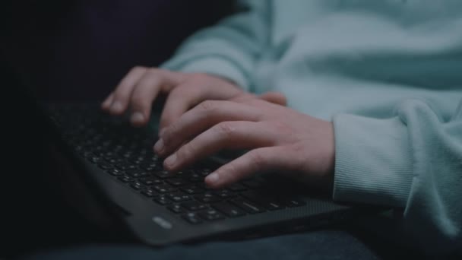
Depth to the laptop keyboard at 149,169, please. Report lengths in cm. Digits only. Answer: 64.8
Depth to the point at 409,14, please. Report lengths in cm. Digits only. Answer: 80.8
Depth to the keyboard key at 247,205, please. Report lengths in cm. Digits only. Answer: 56.7
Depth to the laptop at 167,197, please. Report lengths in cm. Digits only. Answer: 57.1
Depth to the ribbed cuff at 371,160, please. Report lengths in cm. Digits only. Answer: 63.1
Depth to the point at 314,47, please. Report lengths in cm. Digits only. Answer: 86.4
